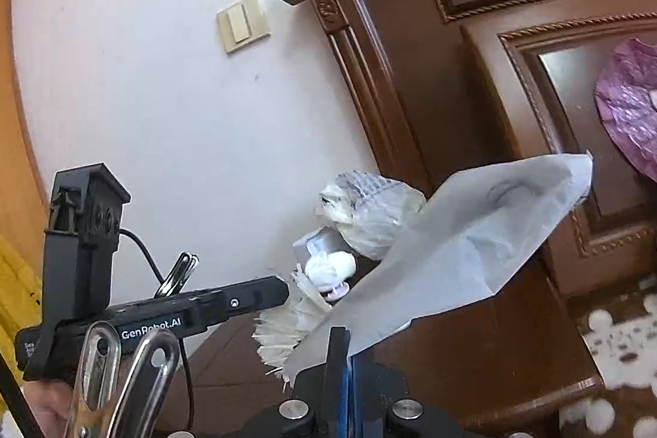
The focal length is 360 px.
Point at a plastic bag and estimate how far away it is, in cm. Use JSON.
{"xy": [370, 207], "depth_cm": 47.9}
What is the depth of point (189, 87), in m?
0.578
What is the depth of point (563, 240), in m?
0.328
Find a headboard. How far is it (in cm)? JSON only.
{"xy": [472, 28], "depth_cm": 36.6}
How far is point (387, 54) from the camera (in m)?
0.470
